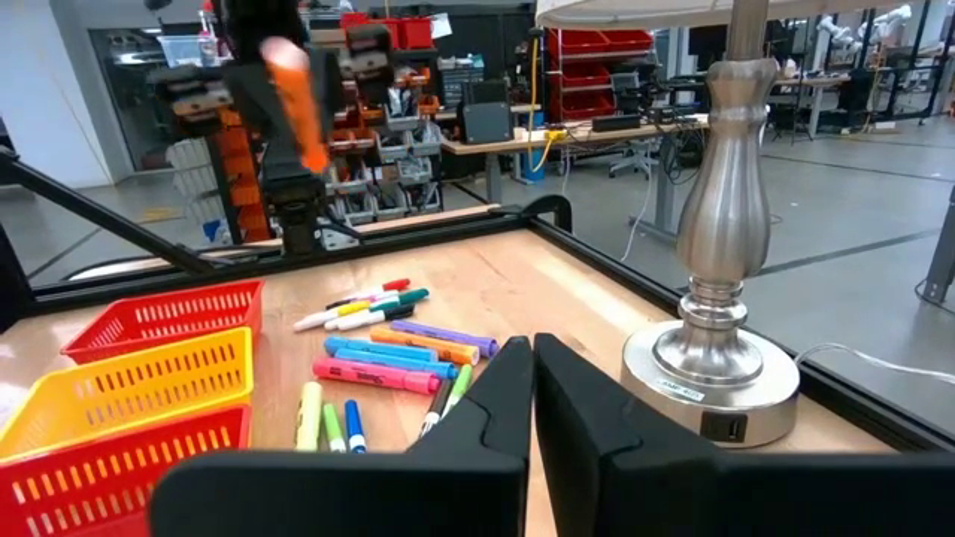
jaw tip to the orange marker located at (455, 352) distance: 0.343m
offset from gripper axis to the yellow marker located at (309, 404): 0.148m to the left, 0.179m down
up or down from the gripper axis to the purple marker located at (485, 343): down
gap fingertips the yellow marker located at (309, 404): 0.324m
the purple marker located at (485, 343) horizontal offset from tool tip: 0.007m to the left
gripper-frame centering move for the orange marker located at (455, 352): 0.035m to the left, 0.171m down
